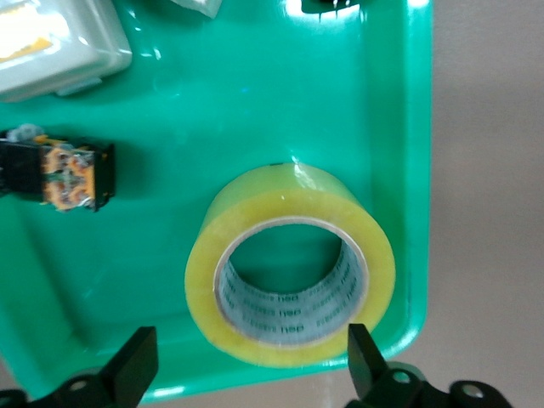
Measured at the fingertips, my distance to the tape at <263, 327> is 1.5 in.
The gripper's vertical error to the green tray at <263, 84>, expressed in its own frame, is 5.0 in up.
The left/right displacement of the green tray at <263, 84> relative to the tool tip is 0.2 in right.
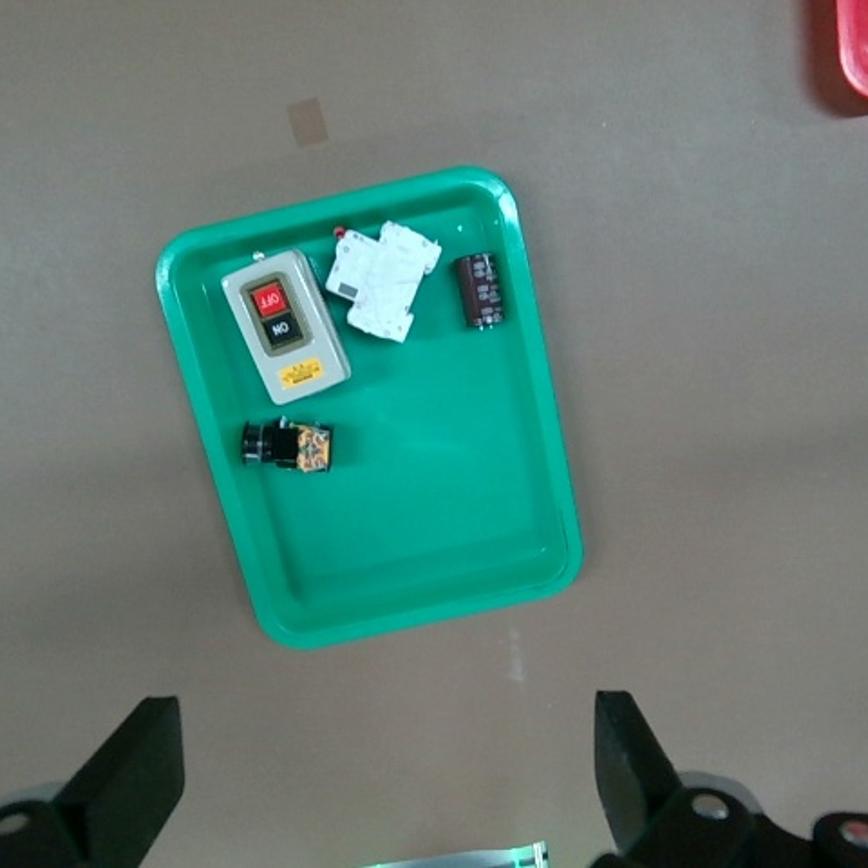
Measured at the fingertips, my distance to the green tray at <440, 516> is 15.9 in.
